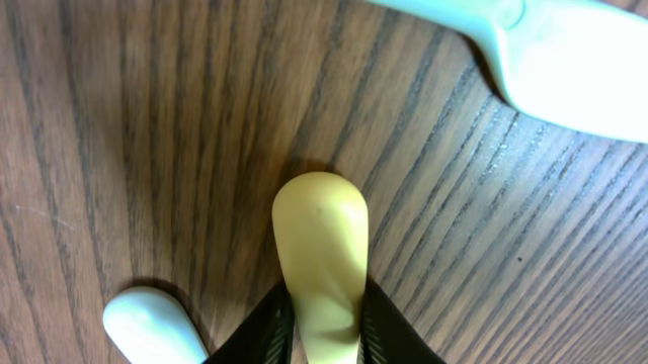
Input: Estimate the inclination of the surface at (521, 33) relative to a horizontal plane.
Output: 1°
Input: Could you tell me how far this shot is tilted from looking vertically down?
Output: 27°
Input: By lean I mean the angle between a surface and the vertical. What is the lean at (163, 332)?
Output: 69°
